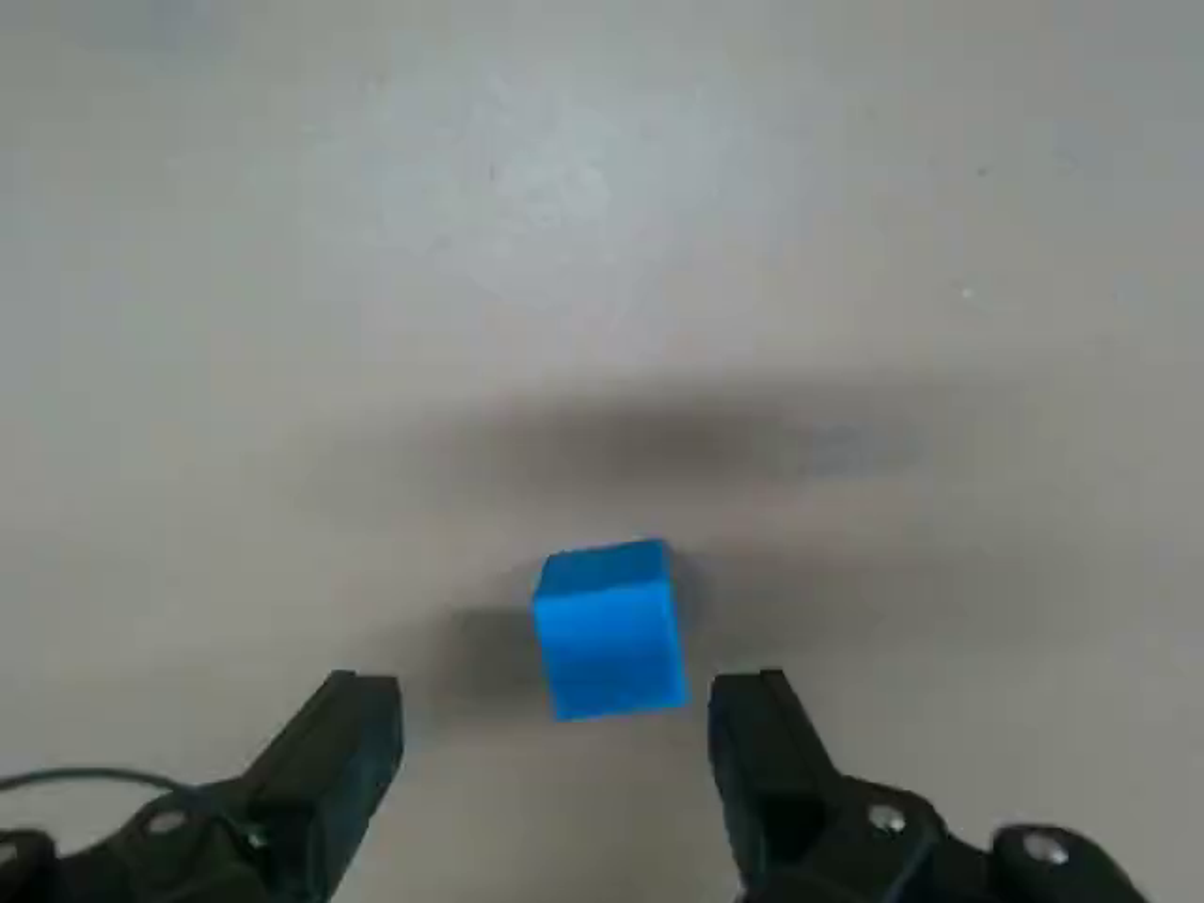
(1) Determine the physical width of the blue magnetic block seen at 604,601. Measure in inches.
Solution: 1.3 in
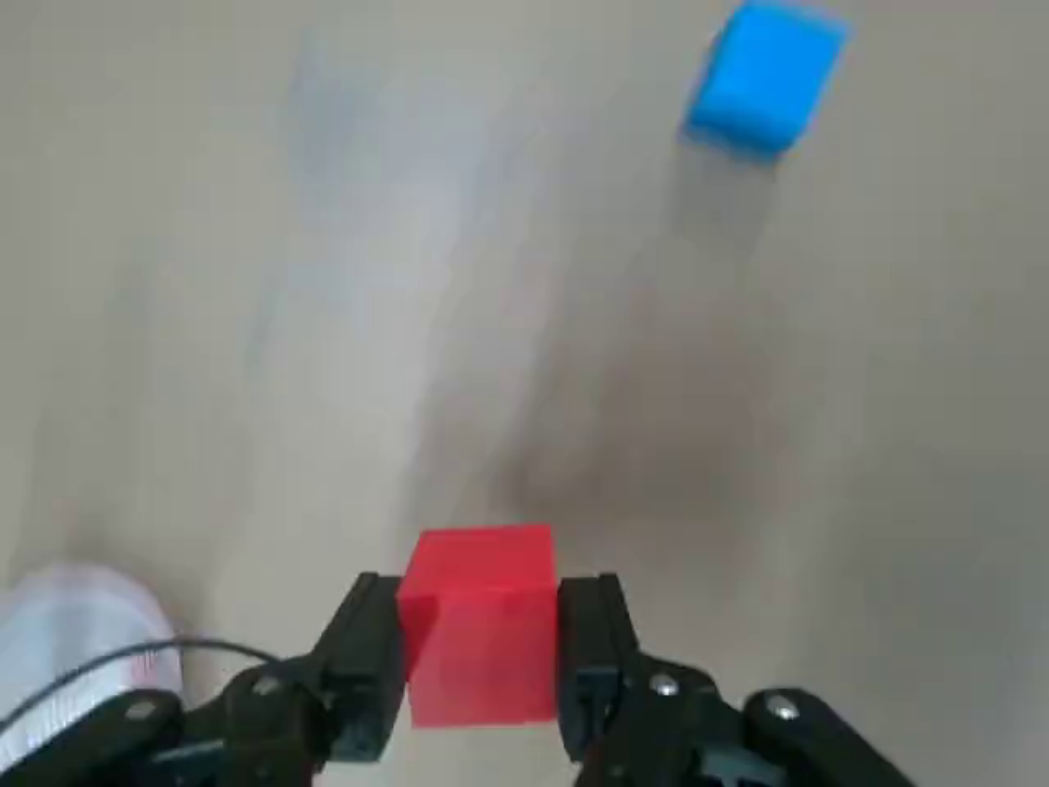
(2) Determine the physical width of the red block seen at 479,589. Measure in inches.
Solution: 1.2 in
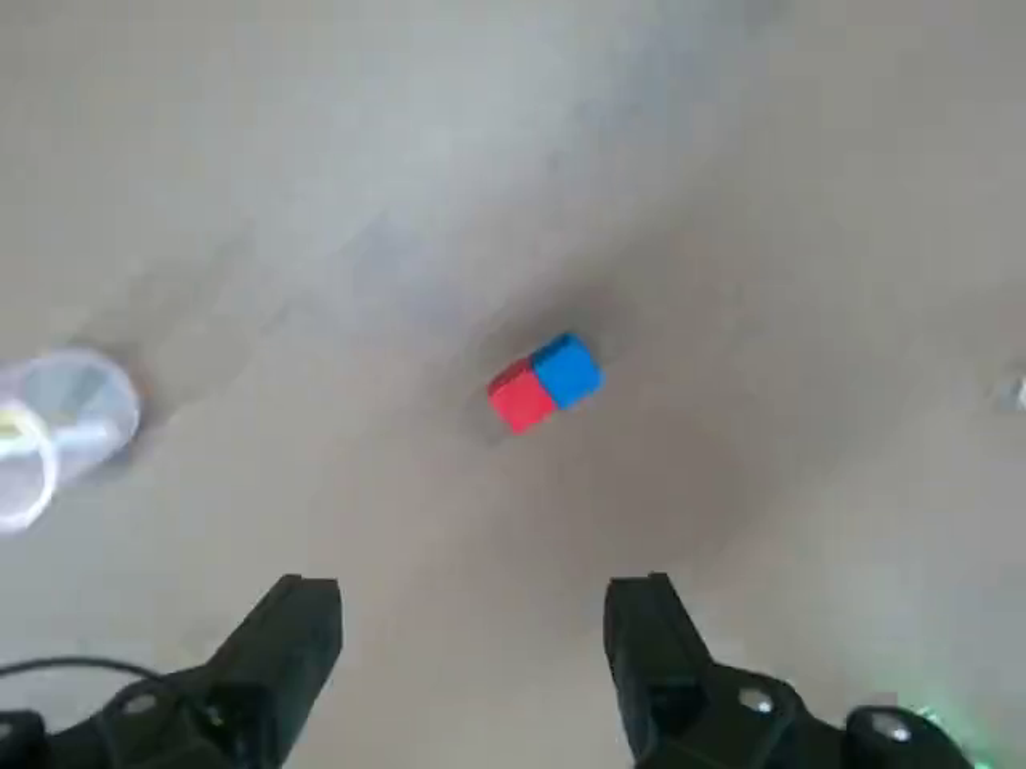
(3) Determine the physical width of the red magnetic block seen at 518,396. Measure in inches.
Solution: 1.4 in
